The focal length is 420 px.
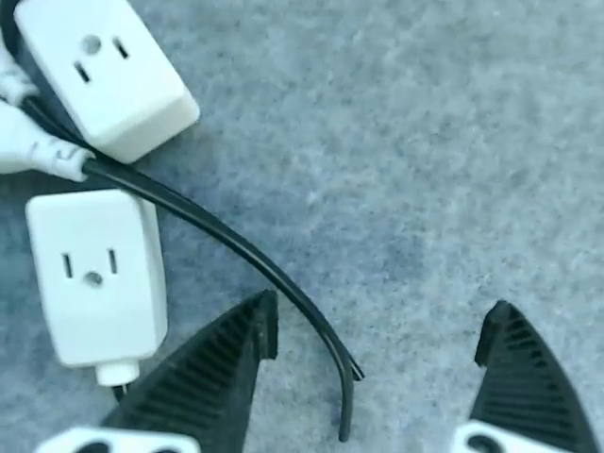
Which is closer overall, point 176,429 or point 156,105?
point 176,429

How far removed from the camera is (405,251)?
0.491 feet

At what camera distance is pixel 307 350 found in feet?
0.481

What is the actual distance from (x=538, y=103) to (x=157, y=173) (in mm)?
136

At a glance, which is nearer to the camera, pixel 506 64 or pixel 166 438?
pixel 166 438

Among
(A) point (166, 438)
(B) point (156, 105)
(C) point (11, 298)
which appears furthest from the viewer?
(C) point (11, 298)

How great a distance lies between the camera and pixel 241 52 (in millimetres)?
145

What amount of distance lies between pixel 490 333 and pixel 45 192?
0.142m

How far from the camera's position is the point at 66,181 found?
0.461 ft

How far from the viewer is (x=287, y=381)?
0.146m

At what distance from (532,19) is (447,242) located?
0.283 ft

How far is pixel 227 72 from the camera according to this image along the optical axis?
0.144 m

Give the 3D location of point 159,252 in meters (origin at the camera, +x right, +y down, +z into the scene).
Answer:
(-0.049, 0.008, 0.134)

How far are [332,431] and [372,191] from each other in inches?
3.32

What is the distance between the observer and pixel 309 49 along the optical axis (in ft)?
0.482

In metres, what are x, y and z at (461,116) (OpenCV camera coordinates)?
(0.052, -0.039, 0.151)

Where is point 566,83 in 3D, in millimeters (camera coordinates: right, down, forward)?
(92, -52, 155)

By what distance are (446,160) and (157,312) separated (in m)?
0.108

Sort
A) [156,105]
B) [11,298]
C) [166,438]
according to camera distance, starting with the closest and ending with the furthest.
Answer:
[166,438] → [156,105] → [11,298]

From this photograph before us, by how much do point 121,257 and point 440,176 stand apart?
10.7cm

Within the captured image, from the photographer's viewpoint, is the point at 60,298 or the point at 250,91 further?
the point at 250,91

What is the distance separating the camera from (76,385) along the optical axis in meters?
0.140

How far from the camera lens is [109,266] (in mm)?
122
